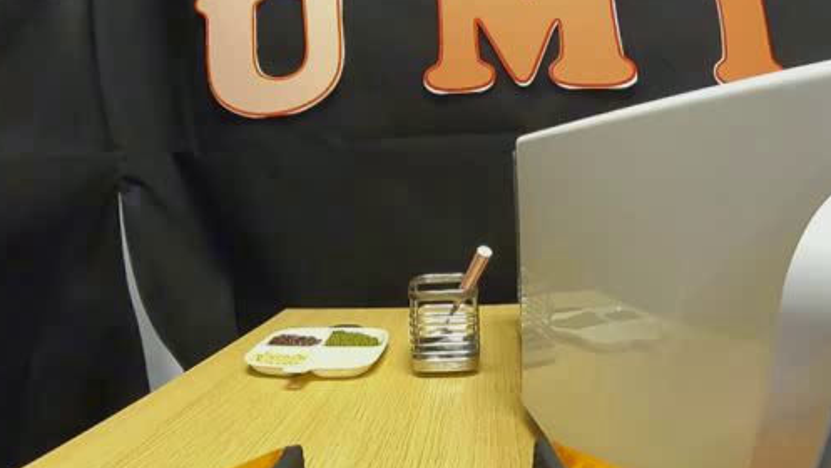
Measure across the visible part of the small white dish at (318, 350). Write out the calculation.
Physical size ≈ 17.2 cm
Edges: (248, 352), (385, 352)
Size in the image = 385 − 248 = 137 px
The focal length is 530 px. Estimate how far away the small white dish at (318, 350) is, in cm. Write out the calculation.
Depth = focal length × physical size ÷ size in the image = 530 × 17.2 ÷ 137 = 66.5 cm
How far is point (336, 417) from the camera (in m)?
0.476
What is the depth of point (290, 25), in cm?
88.2
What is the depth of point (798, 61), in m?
0.748
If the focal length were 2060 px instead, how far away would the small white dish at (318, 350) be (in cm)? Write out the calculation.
Depth = focal length × physical size ÷ size in the image = 2060 × 17.2 ÷ 137 = 258.6 cm
